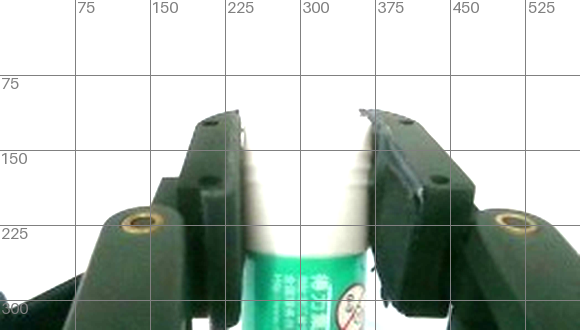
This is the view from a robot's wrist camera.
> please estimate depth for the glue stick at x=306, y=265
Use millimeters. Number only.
95
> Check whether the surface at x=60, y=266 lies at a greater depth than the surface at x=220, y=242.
Yes
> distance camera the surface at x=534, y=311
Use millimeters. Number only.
62
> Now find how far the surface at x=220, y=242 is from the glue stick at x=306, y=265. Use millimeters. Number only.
21
